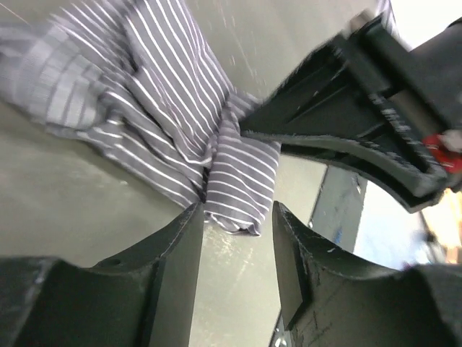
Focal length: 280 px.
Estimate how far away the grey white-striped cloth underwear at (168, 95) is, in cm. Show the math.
Actual span ≈ 15.2 cm
Opposite edges: (40, 23), (278, 157)
Span in pixels = √((278 − 40)² + (157 − 23)²) = 273 px
Depth = focal length × actual span ÷ span in pixels = 280 × 15.2 ÷ 273 = 15.6 cm
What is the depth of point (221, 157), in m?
0.181
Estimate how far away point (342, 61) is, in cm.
15.4
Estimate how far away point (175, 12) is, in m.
0.160
